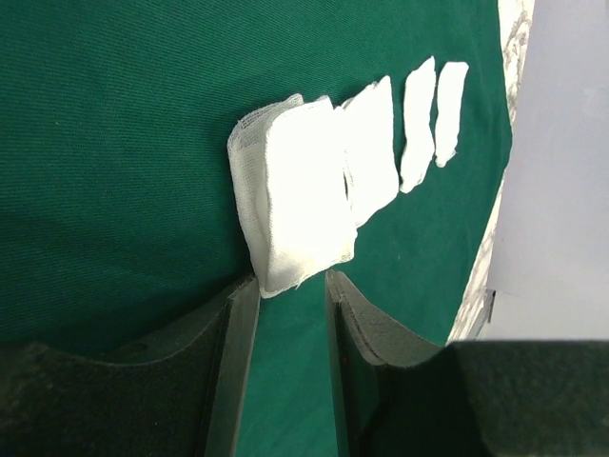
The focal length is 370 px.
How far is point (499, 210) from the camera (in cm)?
61.1
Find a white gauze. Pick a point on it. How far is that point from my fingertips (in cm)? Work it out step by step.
Where the fingertips would meet: pixel (289, 280), depth ≈ 14.9 cm
White gauze: pixel (420, 148), depth ≈ 24.4 cm
Forward = object depth - fingertip depth = 24.4 - 14.9 = 9.5 cm
Right of the fingertips ≈ 8.1 cm
Down from the fingertips ≈ -7.5 cm
Distance = √(forward² + right² + down²) = √(9.5² + 8.1² + (-7.5)²) = 14.6 cm
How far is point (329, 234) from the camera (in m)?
0.154
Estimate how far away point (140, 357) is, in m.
0.065
